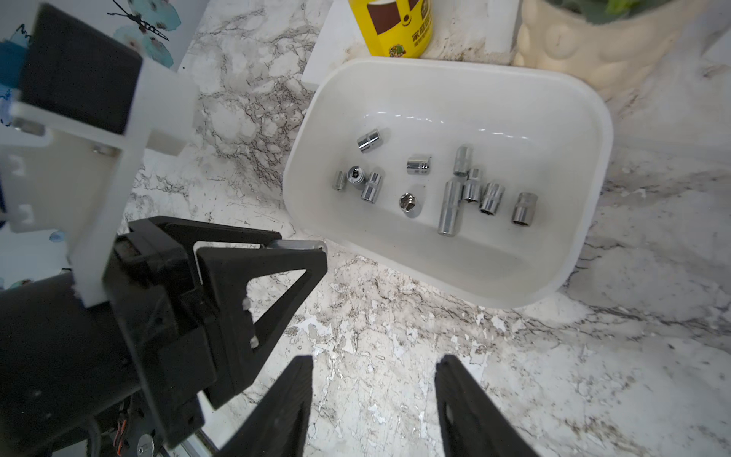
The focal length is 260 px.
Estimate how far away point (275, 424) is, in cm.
6.9
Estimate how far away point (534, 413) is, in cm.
20.1
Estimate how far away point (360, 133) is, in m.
0.307
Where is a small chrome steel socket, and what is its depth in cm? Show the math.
Pixel: (524, 210)
Opposite edges: (520, 225), (528, 192)
Span in the image = √((528 − 520)² + (225 − 192)²) = 34 px
True span ≈ 2.8 cm
Distance from the camera = focal length × true span ÷ span in the image = 260 × 2.8 ÷ 34 = 21.4 cm
